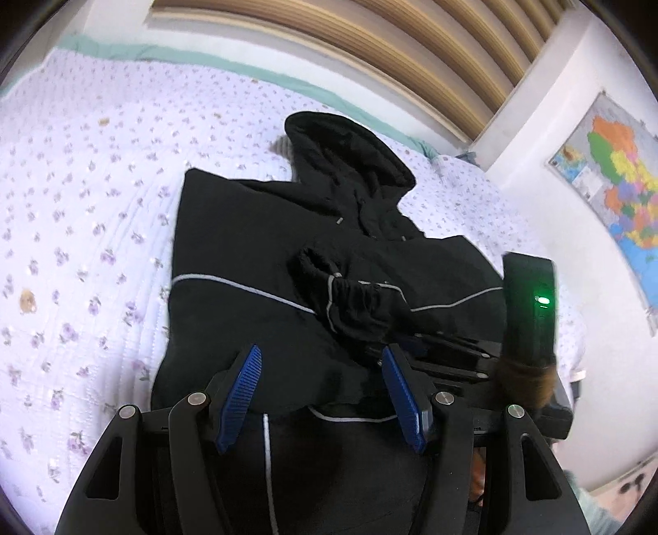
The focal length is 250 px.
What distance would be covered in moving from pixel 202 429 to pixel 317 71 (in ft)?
3.13

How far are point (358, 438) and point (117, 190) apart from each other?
12.79 inches

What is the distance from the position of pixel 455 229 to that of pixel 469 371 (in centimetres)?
60.6

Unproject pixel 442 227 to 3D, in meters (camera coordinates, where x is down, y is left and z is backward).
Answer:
(-0.131, -0.290, -0.569)

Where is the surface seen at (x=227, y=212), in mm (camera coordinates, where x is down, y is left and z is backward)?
(-63, 89, -217)

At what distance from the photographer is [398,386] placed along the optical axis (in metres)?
0.09

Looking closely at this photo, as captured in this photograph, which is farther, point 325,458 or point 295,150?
point 295,150

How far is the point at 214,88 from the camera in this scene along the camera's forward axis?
16.35 inches

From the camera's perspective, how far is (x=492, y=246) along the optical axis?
0.68 metres

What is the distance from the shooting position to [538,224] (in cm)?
83.4

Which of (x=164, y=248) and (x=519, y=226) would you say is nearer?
(x=164, y=248)

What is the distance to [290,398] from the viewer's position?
0.14 m

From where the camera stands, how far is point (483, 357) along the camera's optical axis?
0.388 ft

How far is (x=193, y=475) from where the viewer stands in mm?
41

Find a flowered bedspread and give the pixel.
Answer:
[82, 197]

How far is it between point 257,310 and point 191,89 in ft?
1.69

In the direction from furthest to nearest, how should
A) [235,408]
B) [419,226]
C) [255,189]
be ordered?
1. [419,226]
2. [255,189]
3. [235,408]

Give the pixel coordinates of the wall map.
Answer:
(617, 181)

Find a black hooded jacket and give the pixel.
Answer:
(255, 255)

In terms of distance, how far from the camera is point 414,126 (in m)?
0.88
